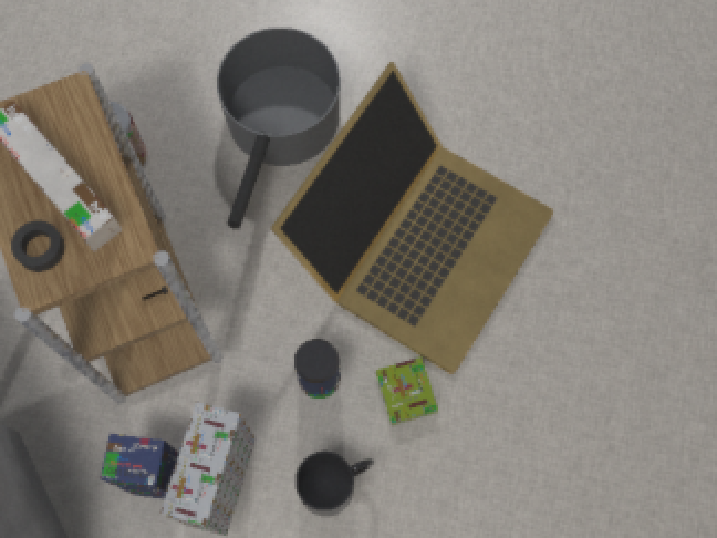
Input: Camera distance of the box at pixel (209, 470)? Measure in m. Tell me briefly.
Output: In camera coordinates, the box at pixel (209, 470) has a depth of 1.23 m.
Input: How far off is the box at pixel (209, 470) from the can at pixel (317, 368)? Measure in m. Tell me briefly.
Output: From the can at pixel (317, 368) to the box at pixel (209, 470) it is 0.22 m.
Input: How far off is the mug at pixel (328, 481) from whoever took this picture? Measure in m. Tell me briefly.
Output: The mug at pixel (328, 481) appears at a camera distance of 1.43 m.
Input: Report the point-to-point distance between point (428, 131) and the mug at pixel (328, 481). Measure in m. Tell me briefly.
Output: The distance from point (428, 131) to the mug at pixel (328, 481) is 0.59 m.
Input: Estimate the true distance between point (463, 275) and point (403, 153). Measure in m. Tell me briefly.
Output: Going straight from point (463, 275) to point (403, 153) covers 0.22 m.
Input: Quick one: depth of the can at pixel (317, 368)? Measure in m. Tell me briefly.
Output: The camera sees the can at pixel (317, 368) at a depth of 1.37 m.
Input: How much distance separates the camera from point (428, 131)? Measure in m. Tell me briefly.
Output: In this image, the depth of point (428, 131) is roughly 1.57 m.
